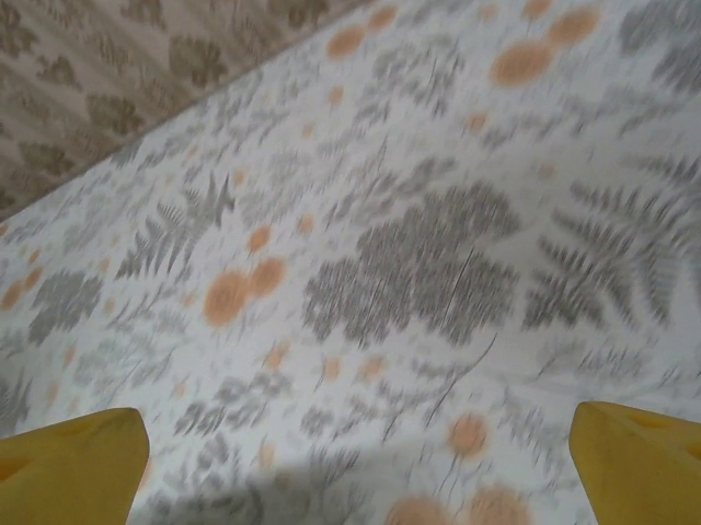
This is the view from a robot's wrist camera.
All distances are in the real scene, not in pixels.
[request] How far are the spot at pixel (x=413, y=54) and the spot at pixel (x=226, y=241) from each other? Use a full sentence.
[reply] The segment joining the spot at pixel (x=413, y=54) and the spot at pixel (x=226, y=241) has a length of 22.6 centimetres.
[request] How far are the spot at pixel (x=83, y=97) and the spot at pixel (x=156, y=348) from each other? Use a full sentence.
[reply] The segment joining the spot at pixel (x=83, y=97) and the spot at pixel (x=156, y=348) has a length of 35.4 centimetres.
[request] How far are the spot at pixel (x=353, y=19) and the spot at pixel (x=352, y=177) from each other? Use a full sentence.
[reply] The segment joining the spot at pixel (x=353, y=19) and the spot at pixel (x=352, y=177) has a length of 19.4 centimetres.
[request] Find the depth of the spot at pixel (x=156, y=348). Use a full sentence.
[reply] From where the picture was taken, the spot at pixel (x=156, y=348) is about 36.0 centimetres away.
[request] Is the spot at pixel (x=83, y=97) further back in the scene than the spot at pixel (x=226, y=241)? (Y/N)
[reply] Y.
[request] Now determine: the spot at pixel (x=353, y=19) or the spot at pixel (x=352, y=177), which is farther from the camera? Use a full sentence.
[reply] For the spot at pixel (x=353, y=19) versus the spot at pixel (x=352, y=177), the deeper object is the spot at pixel (x=353, y=19).
